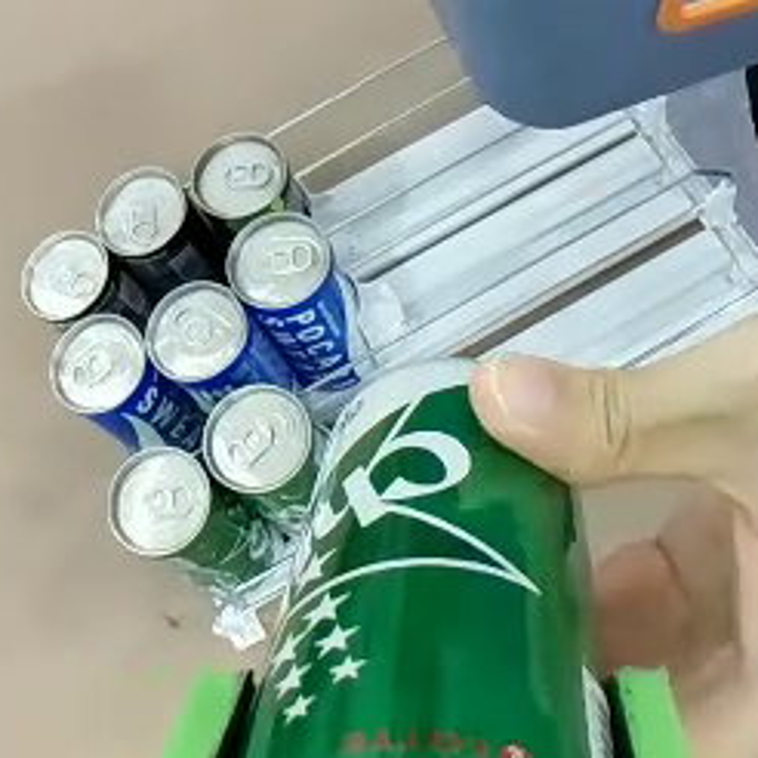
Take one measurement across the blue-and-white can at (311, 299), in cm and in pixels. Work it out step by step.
True span ≈ 4.7 cm
Edge pixels: (262, 327), (346, 280)
Apparent span = √((346 − 262)² + (327 − 280)²) = 96 px
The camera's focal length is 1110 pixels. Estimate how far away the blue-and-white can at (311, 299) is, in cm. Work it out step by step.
Distance from the camera = focal length × true span ÷ apparent span = 1110 × 4.7 ÷ 96 = 54.3 cm
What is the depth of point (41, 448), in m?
0.68
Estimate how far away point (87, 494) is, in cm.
66.5
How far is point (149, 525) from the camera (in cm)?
50.1
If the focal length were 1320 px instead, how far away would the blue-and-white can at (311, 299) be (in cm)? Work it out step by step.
Distance from the camera = focal length × true span ÷ apparent span = 1320 × 4.7 ÷ 96 = 64.6 cm
